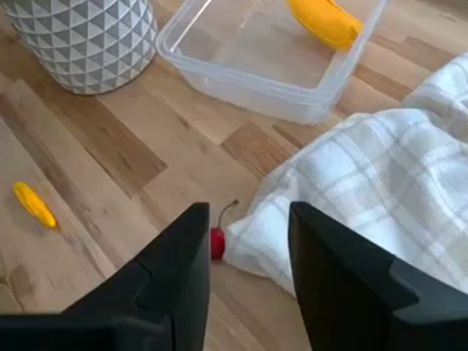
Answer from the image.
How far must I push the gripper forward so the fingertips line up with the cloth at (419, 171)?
0.183 m

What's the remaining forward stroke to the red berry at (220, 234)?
0.188 m

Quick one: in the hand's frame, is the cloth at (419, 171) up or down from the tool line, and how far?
0.069 m down

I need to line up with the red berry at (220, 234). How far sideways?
0.005 m left

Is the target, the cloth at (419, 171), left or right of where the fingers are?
Right

